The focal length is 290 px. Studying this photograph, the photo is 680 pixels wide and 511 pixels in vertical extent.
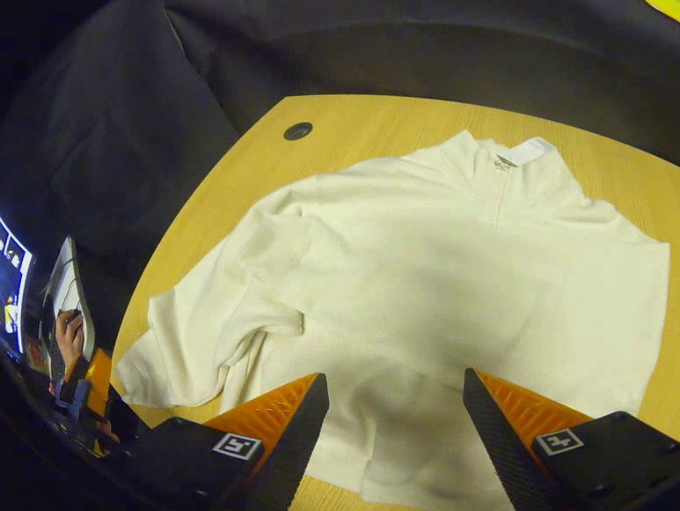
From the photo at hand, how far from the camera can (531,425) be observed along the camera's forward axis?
0.068m

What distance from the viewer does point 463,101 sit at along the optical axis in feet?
1.321

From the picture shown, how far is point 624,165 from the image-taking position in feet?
0.819

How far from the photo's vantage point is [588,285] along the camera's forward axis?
201 millimetres

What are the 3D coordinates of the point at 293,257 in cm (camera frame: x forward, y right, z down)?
(31.1, -5.2, 0.3)

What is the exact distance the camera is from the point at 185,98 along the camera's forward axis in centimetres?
52.9

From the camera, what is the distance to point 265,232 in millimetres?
335

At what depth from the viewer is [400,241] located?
29.2cm

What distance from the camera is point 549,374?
0.176 metres

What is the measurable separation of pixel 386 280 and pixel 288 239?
12.7 centimetres

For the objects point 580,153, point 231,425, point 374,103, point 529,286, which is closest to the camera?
point 231,425

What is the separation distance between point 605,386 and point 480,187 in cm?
29.4

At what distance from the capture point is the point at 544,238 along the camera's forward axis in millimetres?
244

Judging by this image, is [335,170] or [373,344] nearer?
[373,344]

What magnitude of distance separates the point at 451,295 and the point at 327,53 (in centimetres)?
53.3

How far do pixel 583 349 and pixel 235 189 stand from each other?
1.752 feet

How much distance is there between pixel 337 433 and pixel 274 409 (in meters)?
0.141

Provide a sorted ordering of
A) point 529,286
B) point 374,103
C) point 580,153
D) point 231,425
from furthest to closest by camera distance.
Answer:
point 374,103 → point 580,153 → point 529,286 → point 231,425

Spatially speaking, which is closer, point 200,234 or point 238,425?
point 238,425

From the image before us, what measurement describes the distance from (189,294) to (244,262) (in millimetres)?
123

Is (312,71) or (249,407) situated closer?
(249,407)

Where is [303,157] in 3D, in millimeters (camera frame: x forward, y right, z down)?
(431, -64, -178)

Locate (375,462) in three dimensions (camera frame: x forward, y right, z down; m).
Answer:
(0.178, 0.018, 0.200)
